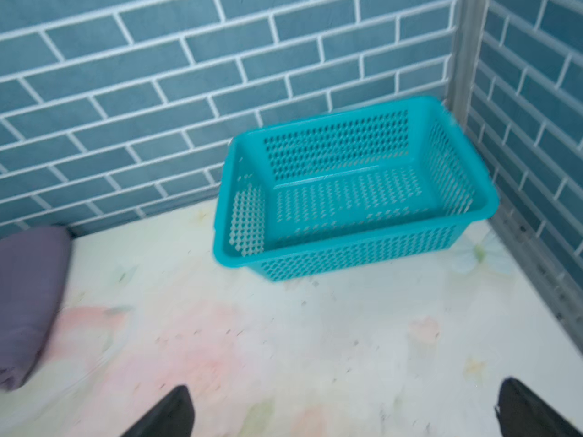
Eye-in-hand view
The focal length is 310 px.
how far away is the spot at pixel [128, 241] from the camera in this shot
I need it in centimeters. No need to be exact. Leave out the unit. 61
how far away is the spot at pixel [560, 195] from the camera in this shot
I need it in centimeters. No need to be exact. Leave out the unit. 37
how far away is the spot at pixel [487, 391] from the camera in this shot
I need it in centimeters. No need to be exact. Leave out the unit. 31
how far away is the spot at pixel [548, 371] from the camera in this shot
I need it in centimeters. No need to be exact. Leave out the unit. 31
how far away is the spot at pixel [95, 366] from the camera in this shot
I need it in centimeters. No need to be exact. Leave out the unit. 47
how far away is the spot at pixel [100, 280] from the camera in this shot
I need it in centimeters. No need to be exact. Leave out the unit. 57
